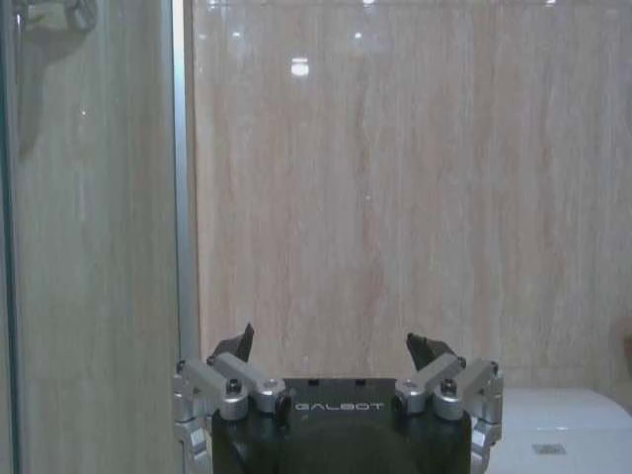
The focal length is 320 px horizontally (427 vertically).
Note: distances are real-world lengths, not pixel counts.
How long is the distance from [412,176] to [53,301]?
0.76 m

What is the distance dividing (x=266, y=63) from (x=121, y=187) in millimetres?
343

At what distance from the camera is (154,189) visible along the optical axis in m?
0.63

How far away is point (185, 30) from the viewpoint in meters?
0.64

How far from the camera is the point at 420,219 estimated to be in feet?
2.22

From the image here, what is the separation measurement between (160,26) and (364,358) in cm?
65.7

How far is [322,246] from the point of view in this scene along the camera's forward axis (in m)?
0.67

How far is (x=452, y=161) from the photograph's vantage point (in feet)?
2.21

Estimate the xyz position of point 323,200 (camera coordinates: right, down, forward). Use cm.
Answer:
(0.8, -6.3, 67.2)

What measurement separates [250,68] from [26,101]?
463 mm

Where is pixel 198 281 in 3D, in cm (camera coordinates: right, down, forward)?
(-25.3, 6.4, 67.4)

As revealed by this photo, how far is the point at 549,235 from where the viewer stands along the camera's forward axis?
68.7cm

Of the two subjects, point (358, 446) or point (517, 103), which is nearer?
point (358, 446)

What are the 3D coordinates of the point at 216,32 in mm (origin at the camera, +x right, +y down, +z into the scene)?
(-212, -324, 661)

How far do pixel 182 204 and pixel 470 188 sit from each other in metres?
0.59

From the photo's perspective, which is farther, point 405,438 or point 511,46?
point 511,46

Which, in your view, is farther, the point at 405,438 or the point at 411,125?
the point at 411,125

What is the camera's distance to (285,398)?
12.7 centimetres

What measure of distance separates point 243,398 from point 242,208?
56.8 centimetres

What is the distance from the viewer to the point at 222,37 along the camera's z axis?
2.169 ft

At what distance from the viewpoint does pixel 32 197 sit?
0.66 m
